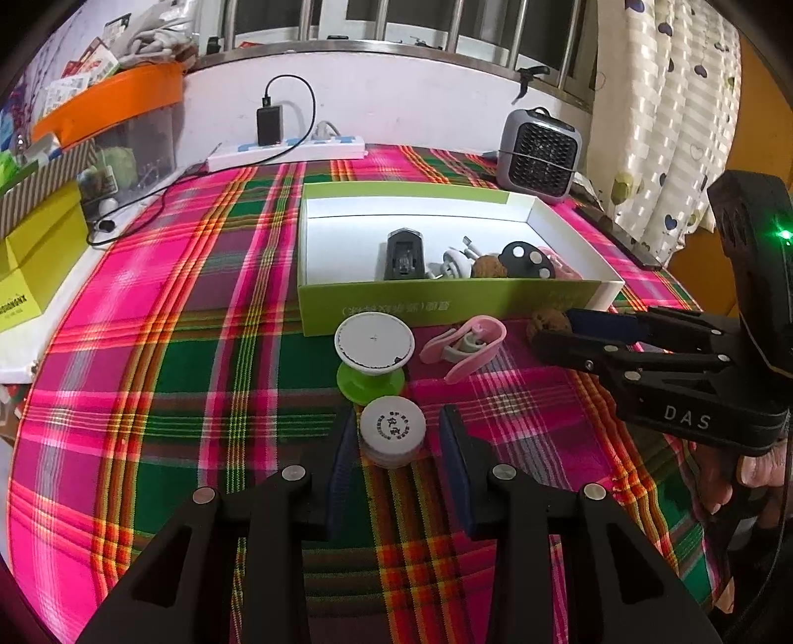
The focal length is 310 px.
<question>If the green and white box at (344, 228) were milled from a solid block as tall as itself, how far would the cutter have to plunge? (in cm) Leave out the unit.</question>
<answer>3</answer>
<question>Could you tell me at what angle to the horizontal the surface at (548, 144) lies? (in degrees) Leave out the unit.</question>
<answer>86</answer>
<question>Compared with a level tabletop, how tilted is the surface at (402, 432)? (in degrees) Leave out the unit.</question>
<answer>5</answer>
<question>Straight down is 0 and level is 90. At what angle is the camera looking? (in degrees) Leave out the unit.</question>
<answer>45</answer>
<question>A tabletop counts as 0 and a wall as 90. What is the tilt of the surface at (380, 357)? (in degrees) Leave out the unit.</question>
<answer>1</answer>
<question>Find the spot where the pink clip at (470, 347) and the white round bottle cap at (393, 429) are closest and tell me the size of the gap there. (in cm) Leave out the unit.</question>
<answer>3</answer>
